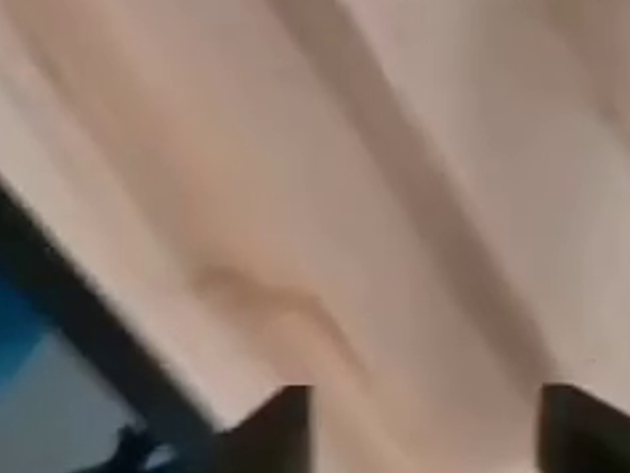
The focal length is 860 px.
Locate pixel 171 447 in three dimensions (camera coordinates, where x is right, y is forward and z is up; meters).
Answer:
(-0.042, 0.252, -0.062)

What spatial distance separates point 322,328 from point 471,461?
5.8cm

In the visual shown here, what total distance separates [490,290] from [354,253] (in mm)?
33

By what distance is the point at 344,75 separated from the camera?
0.175m

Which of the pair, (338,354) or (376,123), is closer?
(376,123)

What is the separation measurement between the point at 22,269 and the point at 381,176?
0.098m

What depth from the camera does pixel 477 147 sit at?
17.8cm

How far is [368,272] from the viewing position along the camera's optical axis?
20.2 centimetres

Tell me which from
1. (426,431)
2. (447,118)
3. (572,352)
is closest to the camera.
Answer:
(447,118)

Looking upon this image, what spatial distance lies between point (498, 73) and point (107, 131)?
8.6 cm

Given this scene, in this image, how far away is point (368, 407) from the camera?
0.228m

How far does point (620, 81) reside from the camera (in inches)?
6.44

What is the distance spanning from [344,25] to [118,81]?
51 mm

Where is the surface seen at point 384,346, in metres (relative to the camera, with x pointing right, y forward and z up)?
(0.018, 0.214, -0.028)

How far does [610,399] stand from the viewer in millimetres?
209

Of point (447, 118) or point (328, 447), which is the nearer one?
point (447, 118)

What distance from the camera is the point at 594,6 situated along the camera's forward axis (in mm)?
157

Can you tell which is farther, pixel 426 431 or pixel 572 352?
pixel 426 431

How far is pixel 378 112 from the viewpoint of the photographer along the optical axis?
178 mm

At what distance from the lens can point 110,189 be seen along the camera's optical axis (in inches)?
7.99

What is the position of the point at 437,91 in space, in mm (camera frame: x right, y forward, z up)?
(25, 173, 29)

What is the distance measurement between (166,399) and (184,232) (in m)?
0.059

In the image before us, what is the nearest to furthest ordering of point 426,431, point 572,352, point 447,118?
1. point 447,118
2. point 572,352
3. point 426,431
